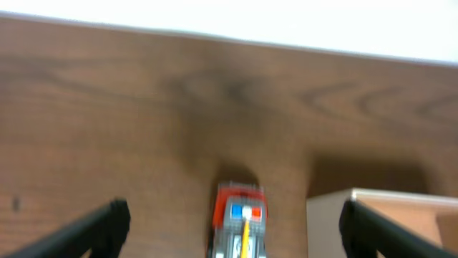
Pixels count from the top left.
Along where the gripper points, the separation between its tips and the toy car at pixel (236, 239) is 0.077 m.
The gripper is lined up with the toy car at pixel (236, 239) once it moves 0.006 m right and 0.113 m down.
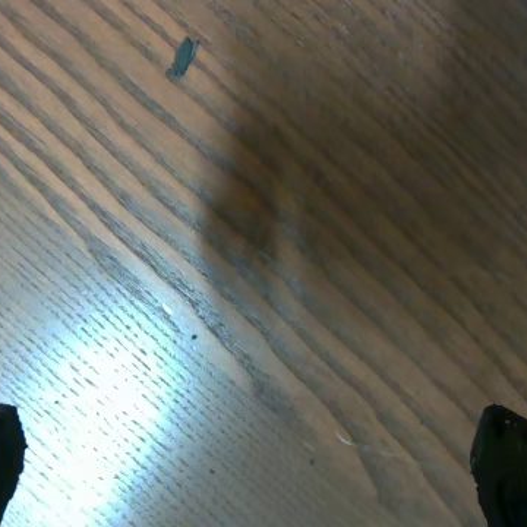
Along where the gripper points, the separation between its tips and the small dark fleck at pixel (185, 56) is 0.108 m.
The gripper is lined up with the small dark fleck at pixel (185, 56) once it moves 0.018 m left and 0.065 m up.
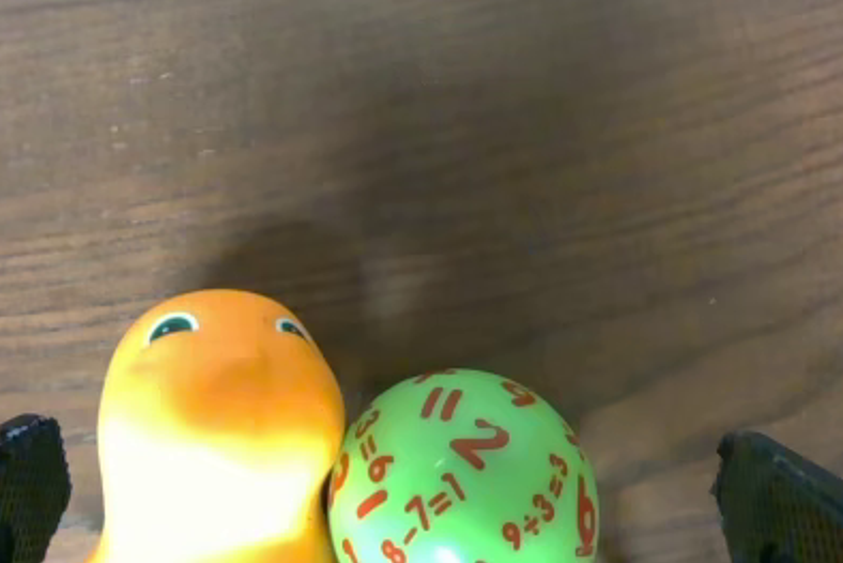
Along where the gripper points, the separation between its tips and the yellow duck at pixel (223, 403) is 0.051 m.
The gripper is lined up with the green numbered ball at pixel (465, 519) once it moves 0.017 m right and 0.044 m down.
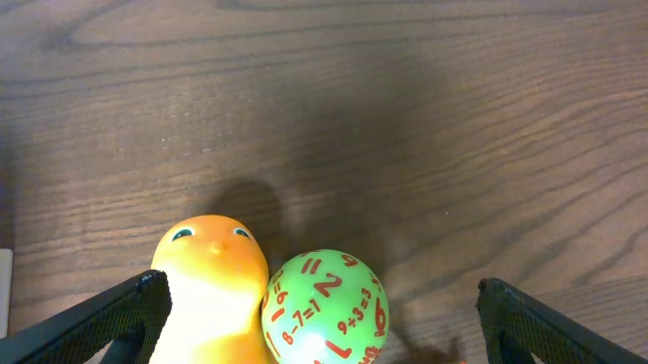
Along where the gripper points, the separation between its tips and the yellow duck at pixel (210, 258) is 0.052 m.
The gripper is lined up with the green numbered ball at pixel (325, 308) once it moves 0.002 m right and 0.041 m down.
